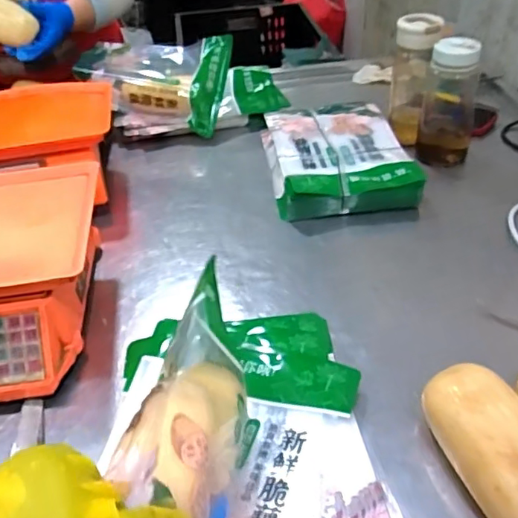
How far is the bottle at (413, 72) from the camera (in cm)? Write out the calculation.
Edge pixels: (435, 14), (402, 145)
Physical size: about 22.7 cm
Size in the image = sqrt((435 - 402)^2 + (145 - 14)^2) = 135 px
Focal length: about 540 px
Distance = focal length * physical size / size in the image = 540 * 22.7 / 135 = 90.8 cm
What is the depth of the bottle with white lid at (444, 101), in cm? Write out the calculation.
Edge pixels: (460, 36), (439, 166)
Physical size: about 21.0 cm
Size in the image = sqrt((460 - 439)^2 + (166 - 36)^2) = 132 px
Distance = focal length * physical size / size in the image = 540 * 21.0 / 132 = 85.9 cm
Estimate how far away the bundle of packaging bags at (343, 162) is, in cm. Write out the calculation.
Edge pixels: (268, 164), (420, 165)
Physical size: about 25.5 cm
Size in the image = sqrt((420 - 268)^2 + (165 - 164)^2) = 152 px
Distance = focal length * physical size / size in the image = 540 * 25.5 / 152 = 90.6 cm
